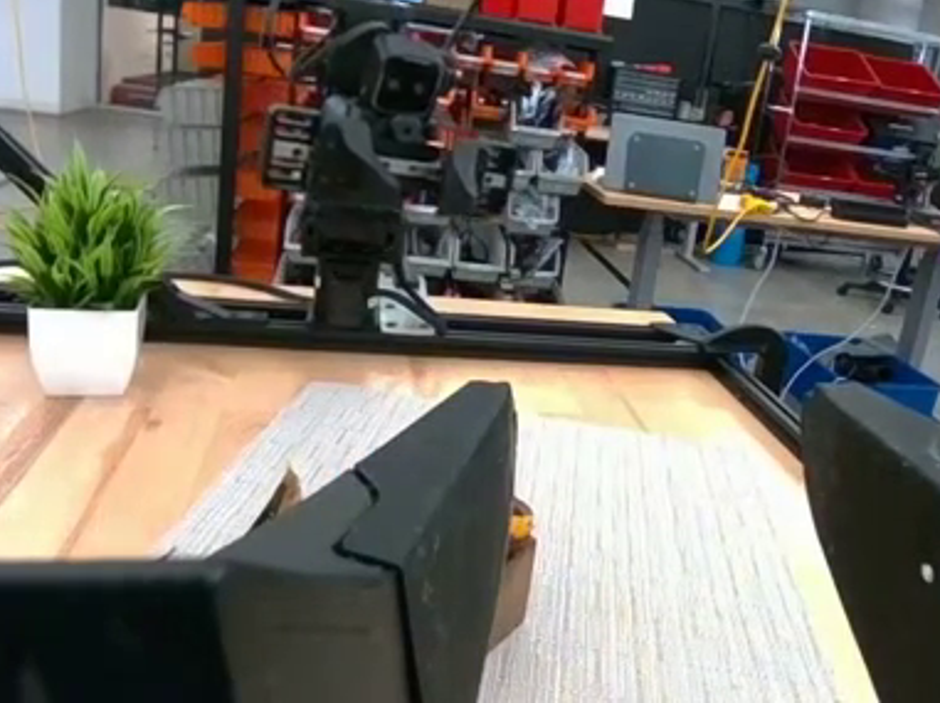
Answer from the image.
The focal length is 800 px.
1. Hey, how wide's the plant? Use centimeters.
10.3
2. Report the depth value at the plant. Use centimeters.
54.1
